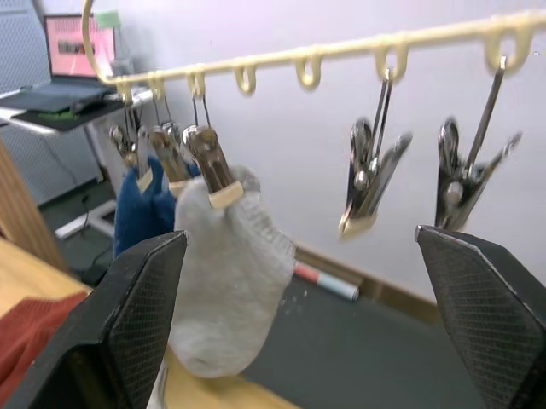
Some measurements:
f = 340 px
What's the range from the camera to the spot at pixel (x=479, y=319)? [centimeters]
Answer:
7.4cm
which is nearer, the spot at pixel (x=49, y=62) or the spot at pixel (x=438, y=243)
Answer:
the spot at pixel (x=438, y=243)
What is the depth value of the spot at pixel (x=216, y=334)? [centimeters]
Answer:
26.4cm
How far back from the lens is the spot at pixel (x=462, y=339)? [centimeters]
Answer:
8.1cm
